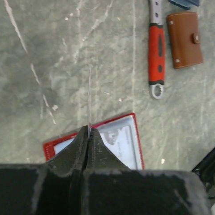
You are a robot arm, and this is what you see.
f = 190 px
<question>What's the camera's distance to the brown wallet at (184, 40)?
(a) 54 centimeters (b) 38 centimeters</question>
<answer>b</answer>
<question>Would you say the thin credit card at (90, 96) lies more than 15 centimeters from where the camera is?
(a) Yes (b) No</question>
<answer>a</answer>
<question>What's the depth of the spot at (207, 168) in this frame?
(a) 47 centimeters (b) 27 centimeters</question>
<answer>a</answer>
<question>What's the distance to the spot at (94, 124) from the camera position?
(a) 44 centimeters (b) 29 centimeters (c) 67 centimeters</question>
<answer>b</answer>
